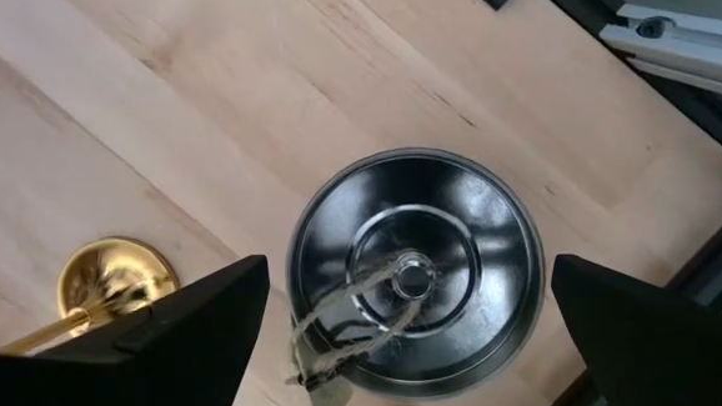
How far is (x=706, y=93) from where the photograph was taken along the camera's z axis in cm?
19.1

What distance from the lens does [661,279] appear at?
201 millimetres

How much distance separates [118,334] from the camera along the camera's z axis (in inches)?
2.61

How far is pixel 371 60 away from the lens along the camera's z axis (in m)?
0.205

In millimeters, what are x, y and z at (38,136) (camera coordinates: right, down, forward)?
(-173, -35, 222)

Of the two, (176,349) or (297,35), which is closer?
(176,349)

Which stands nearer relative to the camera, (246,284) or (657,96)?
(246,284)

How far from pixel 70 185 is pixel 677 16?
31.1cm

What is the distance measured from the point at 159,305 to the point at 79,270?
0.183 meters

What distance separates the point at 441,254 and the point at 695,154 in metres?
0.167

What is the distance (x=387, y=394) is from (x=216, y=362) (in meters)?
0.066

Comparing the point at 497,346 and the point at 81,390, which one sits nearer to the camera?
the point at 81,390

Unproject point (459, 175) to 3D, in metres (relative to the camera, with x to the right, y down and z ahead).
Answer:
(0.029, -0.008, 0.118)

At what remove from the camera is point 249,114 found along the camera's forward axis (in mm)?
212

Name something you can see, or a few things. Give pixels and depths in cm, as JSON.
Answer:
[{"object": "silver can", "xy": [412, 271], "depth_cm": 12.1}]

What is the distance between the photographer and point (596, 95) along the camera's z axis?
0.646ft

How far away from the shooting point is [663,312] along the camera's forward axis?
0.069 m

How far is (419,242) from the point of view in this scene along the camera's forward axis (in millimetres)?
121
